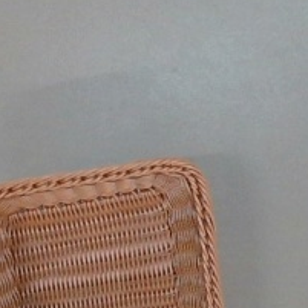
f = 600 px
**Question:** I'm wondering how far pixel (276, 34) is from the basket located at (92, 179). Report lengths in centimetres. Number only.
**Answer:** 23.8

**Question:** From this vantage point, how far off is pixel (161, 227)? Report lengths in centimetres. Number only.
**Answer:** 62.0

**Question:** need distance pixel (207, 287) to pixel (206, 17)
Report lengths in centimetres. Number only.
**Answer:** 27.0

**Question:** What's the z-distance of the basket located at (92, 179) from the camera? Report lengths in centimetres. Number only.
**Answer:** 57.0

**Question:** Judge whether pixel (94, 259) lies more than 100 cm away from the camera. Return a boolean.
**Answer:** false

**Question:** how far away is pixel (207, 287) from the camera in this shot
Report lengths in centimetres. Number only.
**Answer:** 57.0

